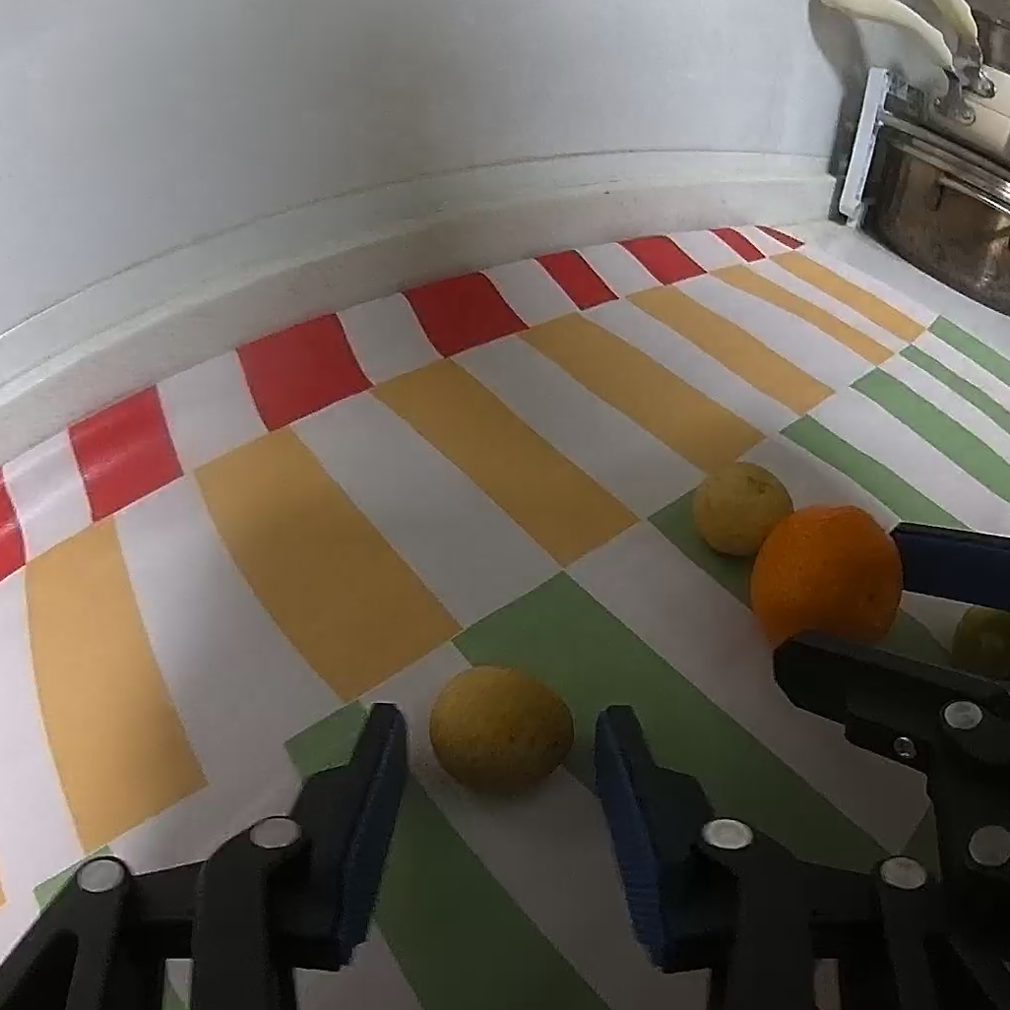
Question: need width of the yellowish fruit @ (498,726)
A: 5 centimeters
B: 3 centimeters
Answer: B

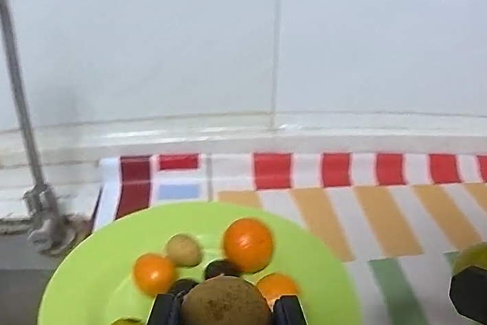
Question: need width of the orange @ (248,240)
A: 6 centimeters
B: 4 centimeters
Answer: B

